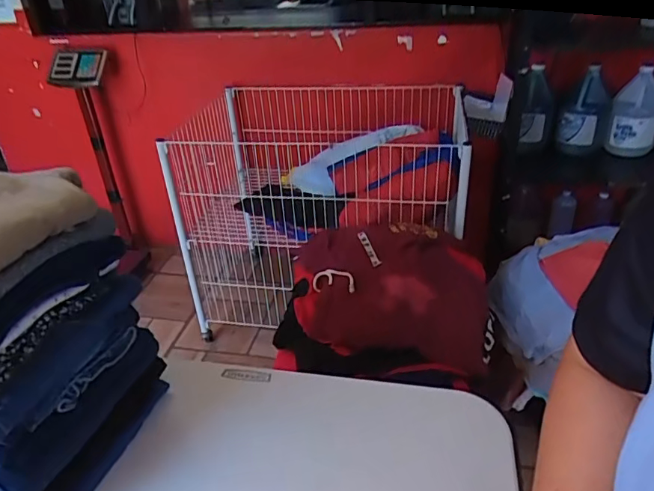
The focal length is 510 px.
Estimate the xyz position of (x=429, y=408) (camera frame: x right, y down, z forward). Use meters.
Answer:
(0.142, 0.227, 0.704)

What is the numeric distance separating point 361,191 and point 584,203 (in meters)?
0.847

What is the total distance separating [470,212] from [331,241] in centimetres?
42.1

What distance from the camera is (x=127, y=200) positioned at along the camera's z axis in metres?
2.191

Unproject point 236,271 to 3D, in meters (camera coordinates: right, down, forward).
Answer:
(-0.375, 0.107, 2.103)

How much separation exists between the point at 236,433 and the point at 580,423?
1.553ft

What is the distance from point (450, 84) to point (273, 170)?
0.733 m

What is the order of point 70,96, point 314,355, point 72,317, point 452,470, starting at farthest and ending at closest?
point 70,96 → point 314,355 → point 452,470 → point 72,317

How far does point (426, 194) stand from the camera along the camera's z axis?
1394mm

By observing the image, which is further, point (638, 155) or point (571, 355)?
point (638, 155)

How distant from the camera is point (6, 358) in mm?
476

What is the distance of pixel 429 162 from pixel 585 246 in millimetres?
444

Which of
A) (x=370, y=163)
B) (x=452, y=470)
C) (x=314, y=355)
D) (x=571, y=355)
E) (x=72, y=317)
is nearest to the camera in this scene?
(x=571, y=355)

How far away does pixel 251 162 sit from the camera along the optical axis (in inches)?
70.82

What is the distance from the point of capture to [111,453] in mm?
642

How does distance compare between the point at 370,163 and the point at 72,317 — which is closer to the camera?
the point at 72,317

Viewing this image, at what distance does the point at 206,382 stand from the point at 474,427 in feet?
1.266

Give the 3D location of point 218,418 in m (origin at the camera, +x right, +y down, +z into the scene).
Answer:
(-0.151, 0.243, 0.708)

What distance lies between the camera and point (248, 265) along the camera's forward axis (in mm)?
2101

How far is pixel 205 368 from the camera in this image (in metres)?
0.772

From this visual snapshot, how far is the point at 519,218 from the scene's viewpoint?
5.619 feet

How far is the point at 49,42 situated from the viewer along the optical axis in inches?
74.53

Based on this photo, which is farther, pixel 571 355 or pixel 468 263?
pixel 468 263
